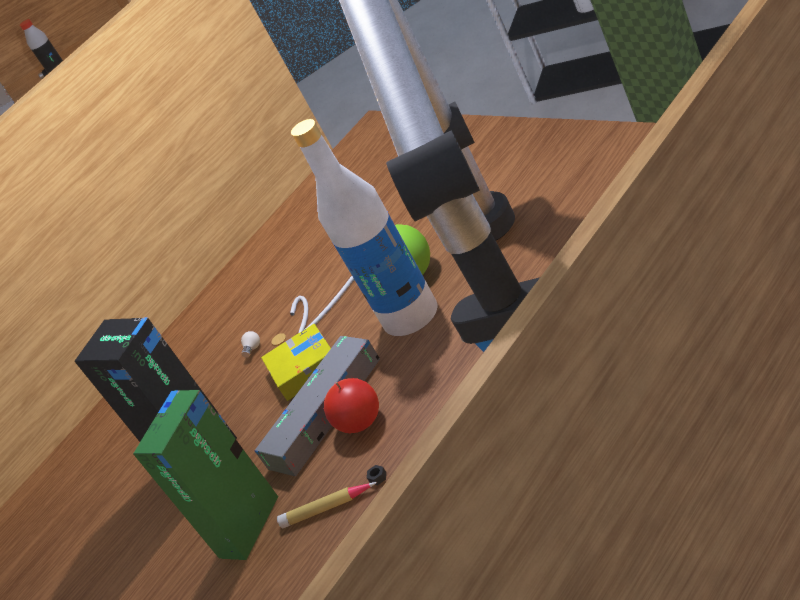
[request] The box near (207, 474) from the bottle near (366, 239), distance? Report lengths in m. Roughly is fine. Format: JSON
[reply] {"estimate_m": 0.3}
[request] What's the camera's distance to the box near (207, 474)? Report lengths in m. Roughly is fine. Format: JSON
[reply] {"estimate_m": 1.3}
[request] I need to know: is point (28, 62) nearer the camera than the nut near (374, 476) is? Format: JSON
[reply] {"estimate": false}
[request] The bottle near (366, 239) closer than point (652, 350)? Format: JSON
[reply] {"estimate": false}
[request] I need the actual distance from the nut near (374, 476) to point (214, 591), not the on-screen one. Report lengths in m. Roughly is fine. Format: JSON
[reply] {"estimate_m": 0.2}
